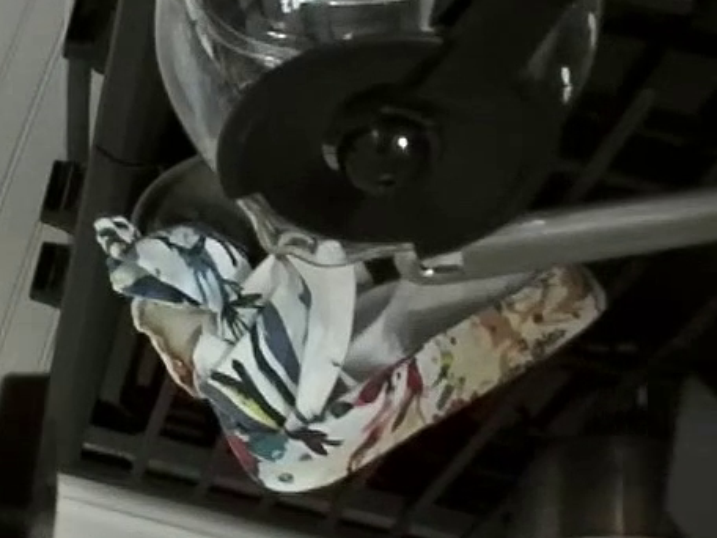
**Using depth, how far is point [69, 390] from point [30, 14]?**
~25.9 inches

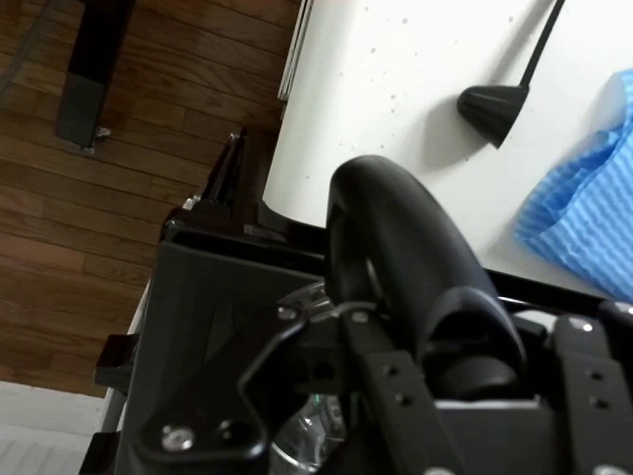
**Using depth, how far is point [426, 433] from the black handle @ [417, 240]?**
~2.7 inches

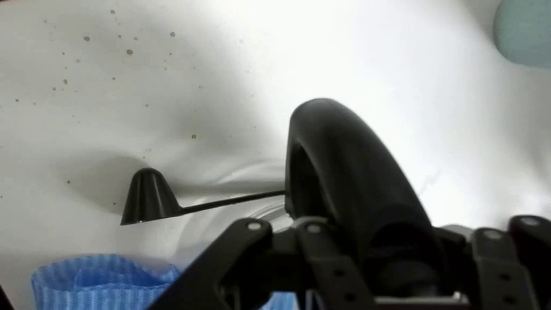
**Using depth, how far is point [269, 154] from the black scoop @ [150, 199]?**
~3.0 inches

